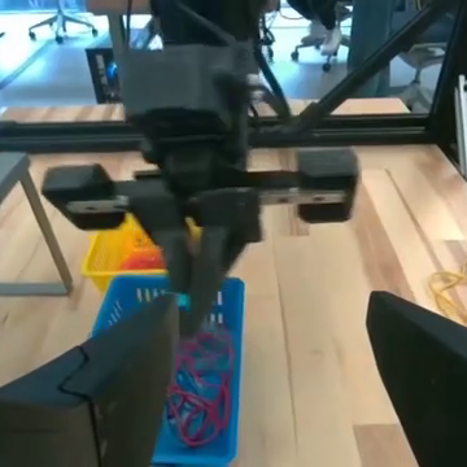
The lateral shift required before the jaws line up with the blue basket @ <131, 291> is 0.104 metres left.
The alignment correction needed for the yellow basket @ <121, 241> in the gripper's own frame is 0.139 metres left and 0.103 metres down.
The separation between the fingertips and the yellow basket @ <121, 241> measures 0.370 metres.
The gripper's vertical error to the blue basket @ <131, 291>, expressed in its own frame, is 0.111 metres down.
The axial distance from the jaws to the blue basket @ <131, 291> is 0.227 metres.
